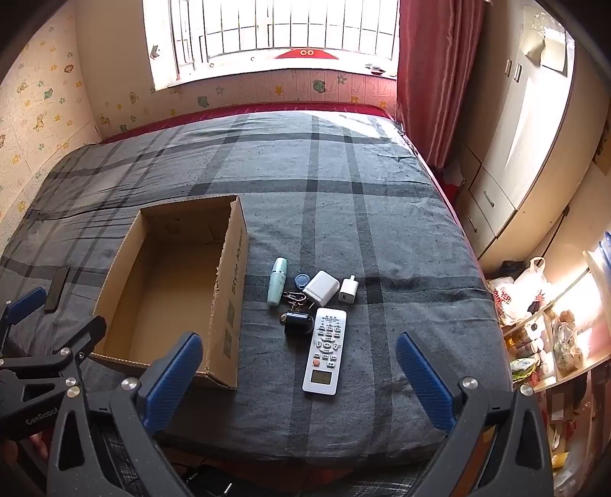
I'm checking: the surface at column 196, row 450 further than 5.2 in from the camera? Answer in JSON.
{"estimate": true}

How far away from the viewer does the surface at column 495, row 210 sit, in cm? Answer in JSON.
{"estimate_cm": 84.1}

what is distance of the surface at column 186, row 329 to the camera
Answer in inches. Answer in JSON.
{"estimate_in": 13.8}

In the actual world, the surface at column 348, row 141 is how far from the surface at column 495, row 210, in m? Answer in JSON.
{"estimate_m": 0.817}

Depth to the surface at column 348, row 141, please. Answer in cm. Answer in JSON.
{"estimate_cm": 71.4}

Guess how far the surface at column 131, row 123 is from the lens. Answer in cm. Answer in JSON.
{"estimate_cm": 109.3}

